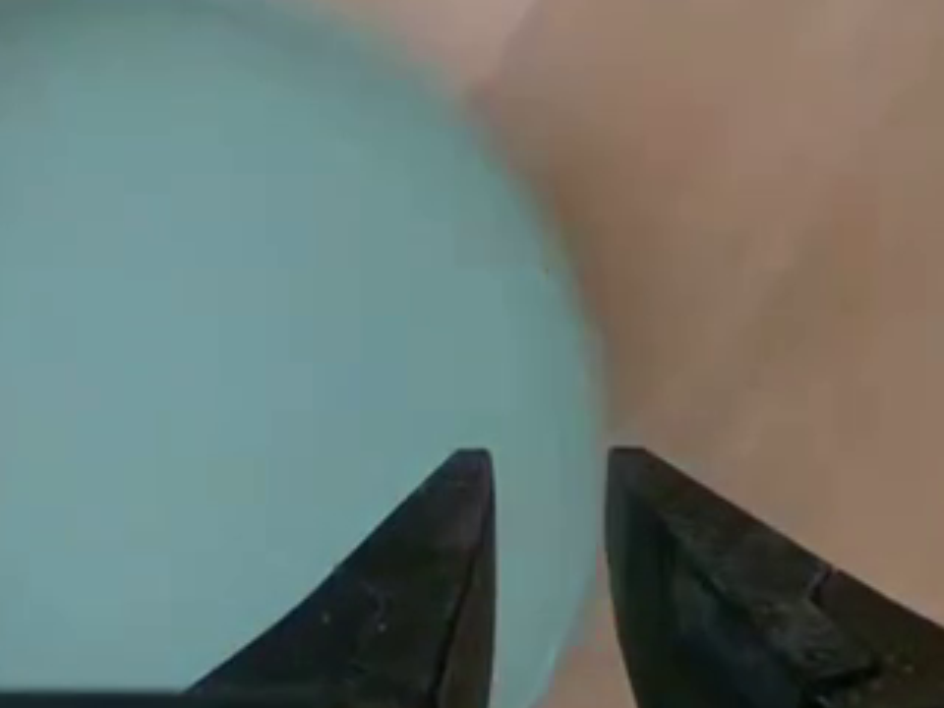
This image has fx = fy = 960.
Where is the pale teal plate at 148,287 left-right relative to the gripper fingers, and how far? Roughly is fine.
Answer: left: 8 cm
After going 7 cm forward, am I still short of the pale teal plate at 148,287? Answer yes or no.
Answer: yes
